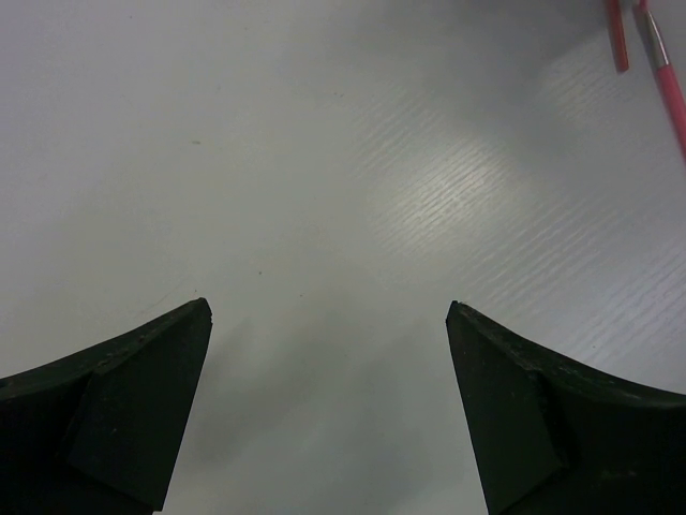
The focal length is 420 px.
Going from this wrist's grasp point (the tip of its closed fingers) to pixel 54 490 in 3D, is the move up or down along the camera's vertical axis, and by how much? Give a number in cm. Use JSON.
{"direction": "down", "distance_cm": 2.2}

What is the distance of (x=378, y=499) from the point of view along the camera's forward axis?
0.720 feet

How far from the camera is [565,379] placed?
0.262ft

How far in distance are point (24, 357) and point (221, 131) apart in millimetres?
173

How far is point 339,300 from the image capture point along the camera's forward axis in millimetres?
227

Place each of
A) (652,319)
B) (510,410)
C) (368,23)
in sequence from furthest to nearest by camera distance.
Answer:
(368,23) > (652,319) > (510,410)

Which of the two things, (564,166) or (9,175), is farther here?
(9,175)

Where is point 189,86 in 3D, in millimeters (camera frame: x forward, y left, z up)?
(242, 92, 100)

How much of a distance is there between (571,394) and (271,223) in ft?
0.610

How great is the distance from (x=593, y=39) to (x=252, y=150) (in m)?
0.195

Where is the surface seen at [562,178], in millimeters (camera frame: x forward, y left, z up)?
(221, -114, 42)

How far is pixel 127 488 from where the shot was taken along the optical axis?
0.308 feet

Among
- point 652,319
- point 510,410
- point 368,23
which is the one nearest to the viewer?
point 510,410

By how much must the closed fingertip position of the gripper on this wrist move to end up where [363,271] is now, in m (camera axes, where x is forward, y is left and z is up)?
(0.078, -0.016, 0.011)

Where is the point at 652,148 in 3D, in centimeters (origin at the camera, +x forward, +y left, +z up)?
(21.8, -16.0, 5.7)

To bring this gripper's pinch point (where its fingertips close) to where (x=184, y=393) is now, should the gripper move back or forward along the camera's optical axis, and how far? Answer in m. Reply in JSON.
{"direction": "back", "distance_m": 0.023}

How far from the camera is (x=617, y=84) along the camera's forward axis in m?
0.221

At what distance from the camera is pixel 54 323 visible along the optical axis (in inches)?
9.46

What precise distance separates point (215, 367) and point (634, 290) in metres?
0.225

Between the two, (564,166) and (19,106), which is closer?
(564,166)

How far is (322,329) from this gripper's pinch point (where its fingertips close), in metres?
0.081

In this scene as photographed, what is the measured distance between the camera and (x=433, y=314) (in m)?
0.223

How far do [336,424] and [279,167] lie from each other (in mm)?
143

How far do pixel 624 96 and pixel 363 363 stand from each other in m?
0.198

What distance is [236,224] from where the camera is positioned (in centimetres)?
23.5

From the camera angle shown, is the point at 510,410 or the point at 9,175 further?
the point at 9,175

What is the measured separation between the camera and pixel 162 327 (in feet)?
0.373
